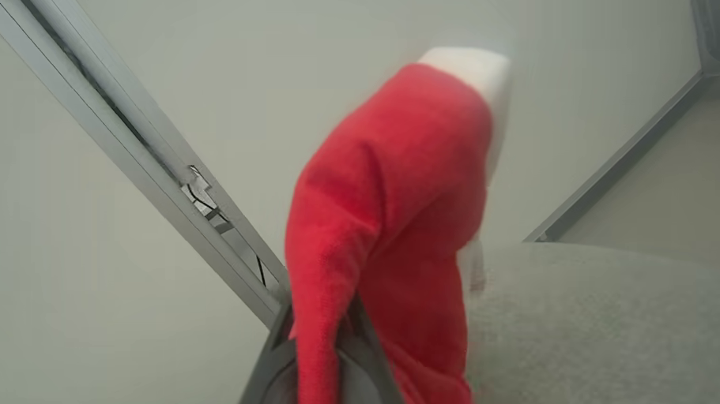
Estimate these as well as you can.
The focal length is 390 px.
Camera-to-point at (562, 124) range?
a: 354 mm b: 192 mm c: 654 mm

c

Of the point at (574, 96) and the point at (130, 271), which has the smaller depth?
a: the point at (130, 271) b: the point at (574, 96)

a

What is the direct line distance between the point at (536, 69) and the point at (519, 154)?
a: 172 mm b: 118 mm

b

